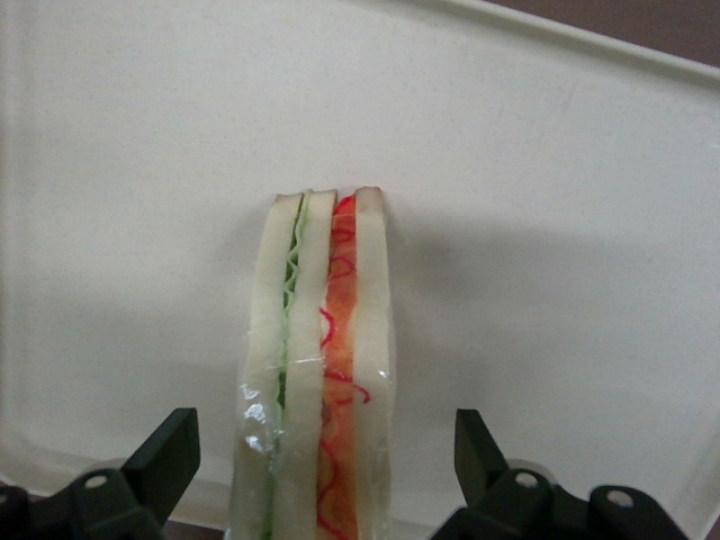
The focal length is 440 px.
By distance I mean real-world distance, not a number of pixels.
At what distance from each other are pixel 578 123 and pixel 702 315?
4.34 inches

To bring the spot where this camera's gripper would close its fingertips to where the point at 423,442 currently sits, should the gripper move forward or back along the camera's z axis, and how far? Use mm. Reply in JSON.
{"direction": "forward", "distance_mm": 61}

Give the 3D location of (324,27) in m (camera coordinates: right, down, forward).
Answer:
(-0.015, -0.097, 0.169)

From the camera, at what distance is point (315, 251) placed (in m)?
0.166

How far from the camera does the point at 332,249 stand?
0.557 ft

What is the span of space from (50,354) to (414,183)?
193 millimetres

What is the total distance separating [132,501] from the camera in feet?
0.323

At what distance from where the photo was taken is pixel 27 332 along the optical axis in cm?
20.7

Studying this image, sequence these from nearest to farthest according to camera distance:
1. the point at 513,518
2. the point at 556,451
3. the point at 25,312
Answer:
the point at 513,518 → the point at 25,312 → the point at 556,451

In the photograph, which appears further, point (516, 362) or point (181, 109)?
point (516, 362)

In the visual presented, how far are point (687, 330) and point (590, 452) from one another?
78 millimetres

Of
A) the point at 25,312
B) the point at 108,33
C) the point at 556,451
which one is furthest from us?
the point at 556,451

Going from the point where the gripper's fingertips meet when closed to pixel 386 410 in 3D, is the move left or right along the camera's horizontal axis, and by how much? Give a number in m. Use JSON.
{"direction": "right", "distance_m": 0.020}

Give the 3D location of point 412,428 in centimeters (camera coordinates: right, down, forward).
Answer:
(2.5, 7.8, 22.2)

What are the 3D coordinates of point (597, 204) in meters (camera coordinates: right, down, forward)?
(0.102, -0.031, 0.188)

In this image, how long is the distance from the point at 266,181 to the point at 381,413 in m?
0.107

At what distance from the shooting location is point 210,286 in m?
0.200

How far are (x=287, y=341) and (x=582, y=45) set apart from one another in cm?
15.9

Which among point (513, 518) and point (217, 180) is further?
point (217, 180)

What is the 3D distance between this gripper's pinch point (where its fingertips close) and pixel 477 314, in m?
0.084

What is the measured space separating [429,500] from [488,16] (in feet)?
0.762

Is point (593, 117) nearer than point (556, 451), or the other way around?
point (593, 117)

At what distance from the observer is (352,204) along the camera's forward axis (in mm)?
181

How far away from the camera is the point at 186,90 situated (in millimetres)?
176

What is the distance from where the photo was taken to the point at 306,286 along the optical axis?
6.22 inches

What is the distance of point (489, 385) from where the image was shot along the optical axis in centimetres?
21.5

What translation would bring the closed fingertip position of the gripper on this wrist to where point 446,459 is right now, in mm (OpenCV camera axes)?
(56, 44, 64)
